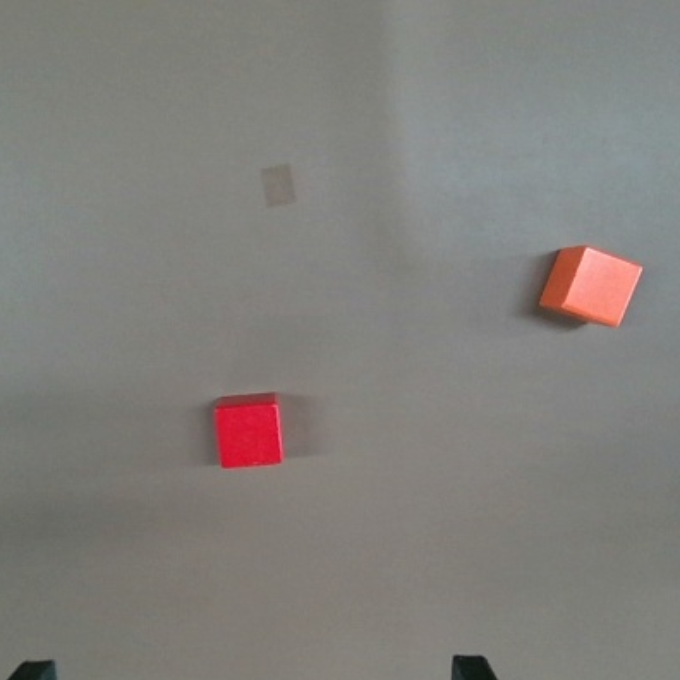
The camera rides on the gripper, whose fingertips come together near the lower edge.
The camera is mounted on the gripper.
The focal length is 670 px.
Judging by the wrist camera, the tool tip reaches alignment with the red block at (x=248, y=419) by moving up.
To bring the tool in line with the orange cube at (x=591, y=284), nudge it right.
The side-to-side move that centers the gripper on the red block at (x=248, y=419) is 3.1 centimeters to the left.
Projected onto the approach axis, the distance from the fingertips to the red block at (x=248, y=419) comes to 35.3 centimeters.
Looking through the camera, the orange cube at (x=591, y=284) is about 49.9 centimeters away.
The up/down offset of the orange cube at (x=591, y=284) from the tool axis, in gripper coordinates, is 13.4 centimeters up.
